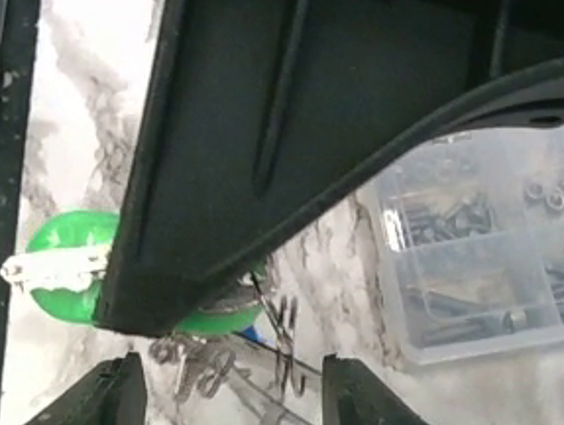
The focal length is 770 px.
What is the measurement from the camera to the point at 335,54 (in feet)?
0.486

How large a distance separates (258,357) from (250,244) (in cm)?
23.7

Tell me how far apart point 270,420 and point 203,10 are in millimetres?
251

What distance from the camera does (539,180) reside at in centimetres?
39.3

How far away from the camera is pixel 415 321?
1.150ft

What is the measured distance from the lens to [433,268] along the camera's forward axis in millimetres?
372

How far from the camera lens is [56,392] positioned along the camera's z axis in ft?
1.218

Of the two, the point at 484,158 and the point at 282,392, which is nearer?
the point at 282,392

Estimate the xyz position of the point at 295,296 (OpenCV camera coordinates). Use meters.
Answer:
(0.007, 0.042, 0.386)

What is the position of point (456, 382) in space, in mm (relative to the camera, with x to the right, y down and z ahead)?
(82, 80, 358)

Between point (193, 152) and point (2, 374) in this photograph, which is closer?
point (193, 152)

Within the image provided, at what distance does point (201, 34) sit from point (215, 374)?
0.827 feet

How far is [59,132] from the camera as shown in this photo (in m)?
0.448

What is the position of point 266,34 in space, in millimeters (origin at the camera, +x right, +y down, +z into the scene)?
(-3, -33, 146)

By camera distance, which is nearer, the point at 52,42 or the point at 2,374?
the point at 2,374

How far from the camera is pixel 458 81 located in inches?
6.01

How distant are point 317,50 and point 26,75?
1.220 ft

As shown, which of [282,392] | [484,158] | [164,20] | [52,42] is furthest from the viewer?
[52,42]

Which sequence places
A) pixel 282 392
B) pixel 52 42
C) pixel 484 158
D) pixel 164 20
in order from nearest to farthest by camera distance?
pixel 164 20 < pixel 282 392 < pixel 484 158 < pixel 52 42

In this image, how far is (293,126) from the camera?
0.479 ft

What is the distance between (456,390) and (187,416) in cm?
12.7

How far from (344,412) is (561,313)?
9.65 inches

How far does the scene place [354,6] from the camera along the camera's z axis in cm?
14.9
